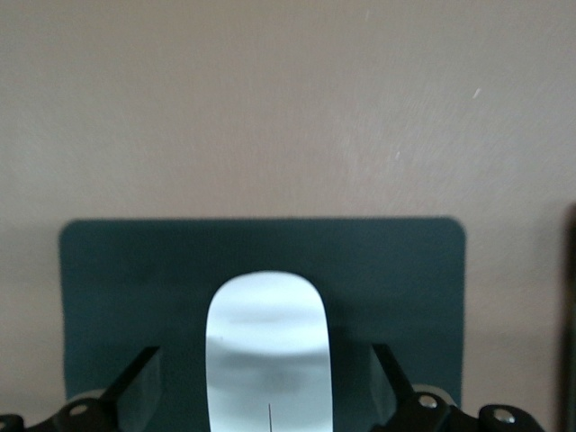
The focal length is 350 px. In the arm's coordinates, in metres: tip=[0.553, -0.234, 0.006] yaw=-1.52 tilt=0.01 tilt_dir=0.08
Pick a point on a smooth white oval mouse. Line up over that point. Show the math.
Smooth white oval mouse: pixel (267, 351)
Where the gripper would land: (268, 351)
Gap right in the image ≈ -0.001 m
Gap up in the image ≈ 0.000 m
Image right, in the arm's axes = (cos(yaw), sin(yaw)) = (cos(-1.52), sin(-1.52)) = (0.051, -0.999)
Image up, in the arm's axes = (-sin(yaw), cos(yaw)) = (0.999, 0.051)
Move = gap right × image right + gap up × image up = -0.001 × (0.051, -0.999) + 0.000 × (0.999, 0.051) = (0.000, 0.001) m
Goal = tip + move = (0.553, -0.234) + (0.000, 0.001) = (0.553, -0.233) m
Distance to move = √(0.000² + 0.001²) = 0.001 m
Already lined up (within 0.02 m)? 0.001 < 0.02, so yes
